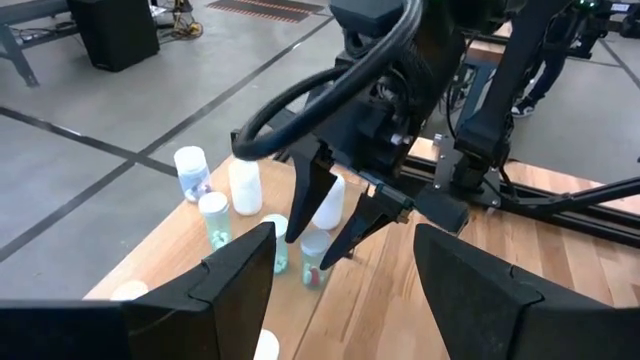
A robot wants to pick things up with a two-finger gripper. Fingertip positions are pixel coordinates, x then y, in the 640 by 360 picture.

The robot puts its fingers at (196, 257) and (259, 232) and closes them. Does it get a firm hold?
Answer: No

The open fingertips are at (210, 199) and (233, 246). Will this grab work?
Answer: Yes

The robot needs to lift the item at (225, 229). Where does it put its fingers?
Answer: [[193, 228], [241, 216]]

